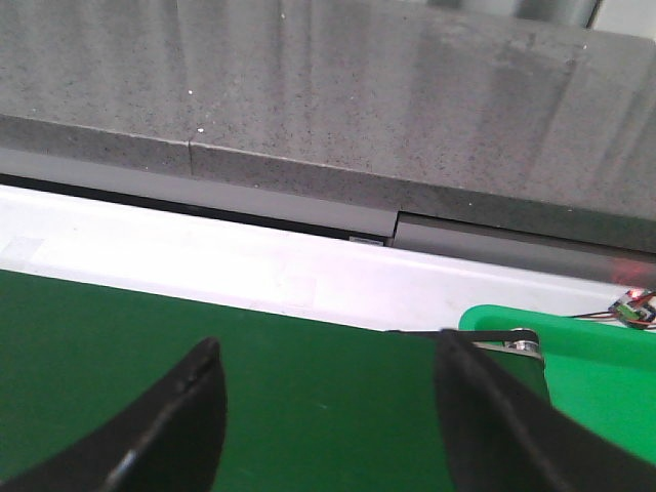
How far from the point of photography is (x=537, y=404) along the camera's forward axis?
8.1 cm

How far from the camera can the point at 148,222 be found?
54.9 cm

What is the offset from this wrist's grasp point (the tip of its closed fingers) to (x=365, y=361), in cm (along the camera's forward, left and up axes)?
(24.0, -2.6, -5.8)

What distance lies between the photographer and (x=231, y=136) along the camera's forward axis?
52.1 centimetres

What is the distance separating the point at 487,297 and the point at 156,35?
0.554m

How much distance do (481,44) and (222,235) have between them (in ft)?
1.835

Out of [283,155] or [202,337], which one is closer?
[202,337]

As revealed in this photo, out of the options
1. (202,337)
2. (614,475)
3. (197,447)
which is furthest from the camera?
(202,337)

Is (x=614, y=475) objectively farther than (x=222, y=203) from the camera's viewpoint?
No

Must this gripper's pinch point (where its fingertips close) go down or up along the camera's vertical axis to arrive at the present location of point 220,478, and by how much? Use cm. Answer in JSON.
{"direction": "down", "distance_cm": 10.6}

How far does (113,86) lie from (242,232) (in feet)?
0.731

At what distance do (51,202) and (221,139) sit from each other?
20.7cm

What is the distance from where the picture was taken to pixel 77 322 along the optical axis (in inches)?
14.05

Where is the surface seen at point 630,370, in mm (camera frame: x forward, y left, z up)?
(460, -276, -123)

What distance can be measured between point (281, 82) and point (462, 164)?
0.254 metres

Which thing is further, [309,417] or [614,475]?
[309,417]

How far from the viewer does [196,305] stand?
37.7 centimetres

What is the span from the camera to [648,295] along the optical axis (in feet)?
1.693

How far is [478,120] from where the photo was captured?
2.017 feet

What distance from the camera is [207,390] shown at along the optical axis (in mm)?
97

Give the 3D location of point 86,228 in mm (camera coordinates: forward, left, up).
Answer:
(533, 250, 6)

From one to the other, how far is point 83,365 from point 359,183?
29.4cm

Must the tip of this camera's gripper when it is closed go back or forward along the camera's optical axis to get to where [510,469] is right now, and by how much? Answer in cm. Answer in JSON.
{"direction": "back", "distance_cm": 4.4}

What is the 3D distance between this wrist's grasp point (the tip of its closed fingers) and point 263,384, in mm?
232

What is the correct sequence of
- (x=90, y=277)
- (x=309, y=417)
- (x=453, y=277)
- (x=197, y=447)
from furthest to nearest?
1. (x=453, y=277)
2. (x=90, y=277)
3. (x=309, y=417)
4. (x=197, y=447)

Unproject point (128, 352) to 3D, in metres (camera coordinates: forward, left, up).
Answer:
(0.343, 0.132, -0.079)

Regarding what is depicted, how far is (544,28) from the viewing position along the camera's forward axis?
3.093ft
